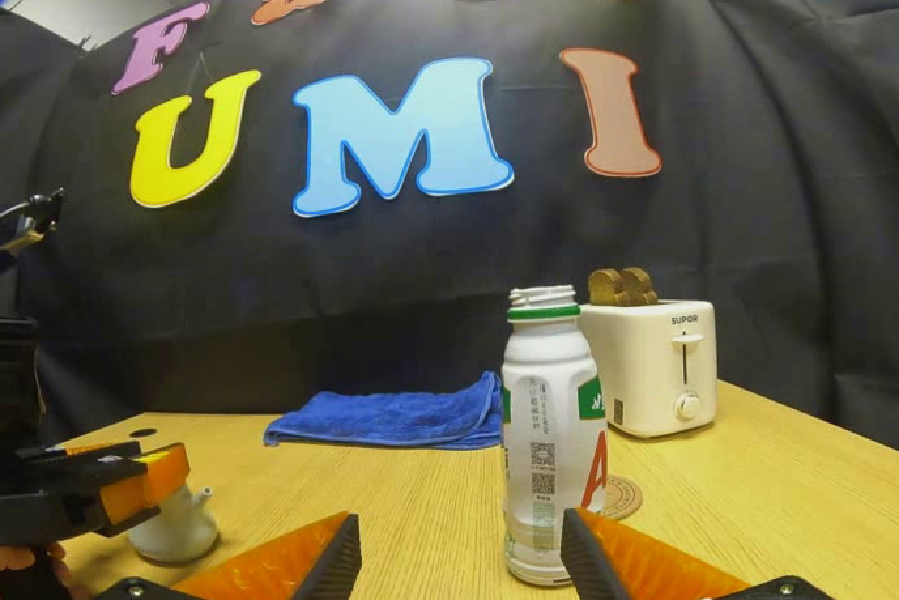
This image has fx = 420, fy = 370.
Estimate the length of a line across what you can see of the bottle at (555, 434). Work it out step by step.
Physical size ≈ 5.3 cm
Opposite edges: (502, 436), (605, 434)
Apparent size = √((605 − 502)² + (436 − 434)²) = 103 px
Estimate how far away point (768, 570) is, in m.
0.167
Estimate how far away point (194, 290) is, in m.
0.627
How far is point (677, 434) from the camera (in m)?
0.437
